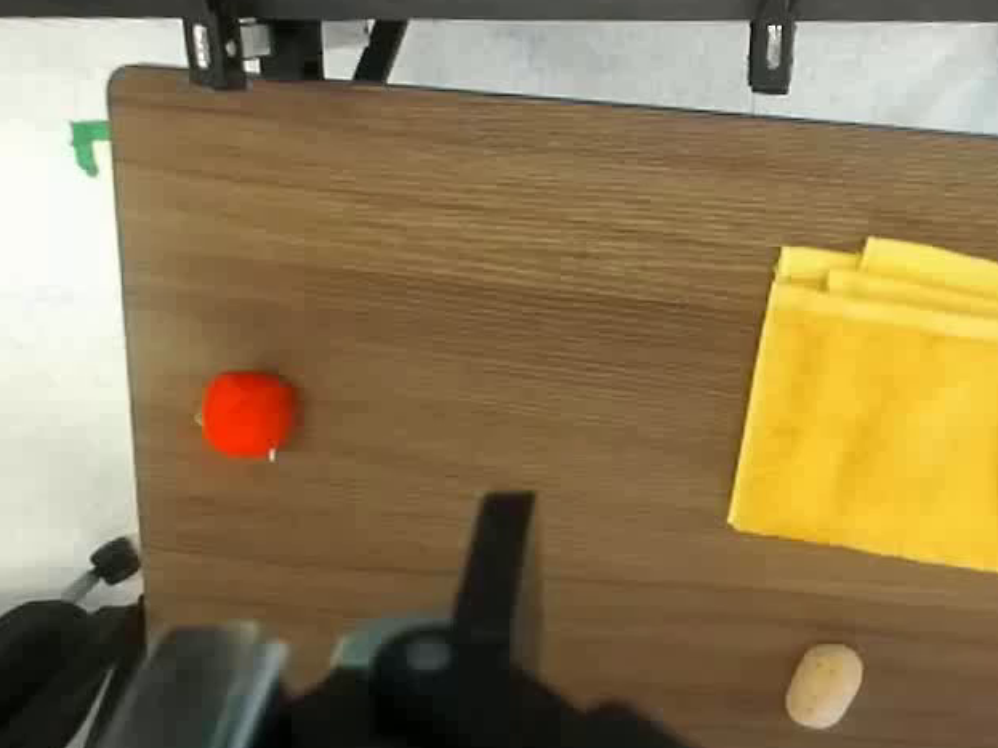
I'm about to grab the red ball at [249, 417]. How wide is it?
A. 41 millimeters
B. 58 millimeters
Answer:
B
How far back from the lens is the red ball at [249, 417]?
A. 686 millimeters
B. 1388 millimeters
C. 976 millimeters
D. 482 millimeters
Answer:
A
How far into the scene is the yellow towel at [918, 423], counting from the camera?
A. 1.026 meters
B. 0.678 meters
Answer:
B
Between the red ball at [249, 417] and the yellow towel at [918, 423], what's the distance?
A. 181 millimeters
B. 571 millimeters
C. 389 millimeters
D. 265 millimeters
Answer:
C
